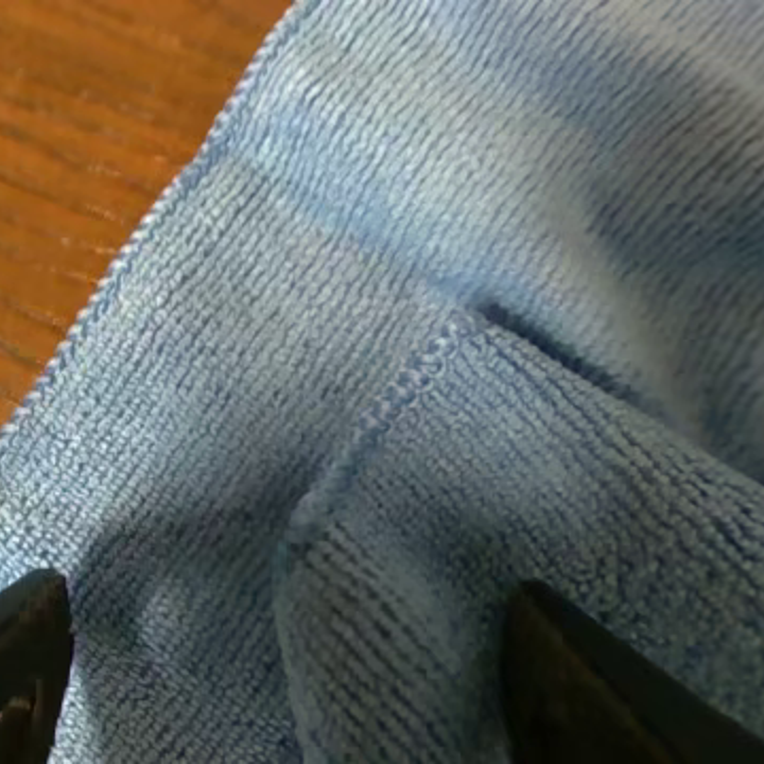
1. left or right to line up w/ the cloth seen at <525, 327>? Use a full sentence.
For alignment with the cloth seen at <525, 327>, the direction of travel is right.
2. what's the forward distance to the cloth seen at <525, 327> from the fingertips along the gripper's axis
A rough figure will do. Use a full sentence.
In the pointing direction, the distance still to close between the jaws and the cloth seen at <525, 327> is 3 centimeters.
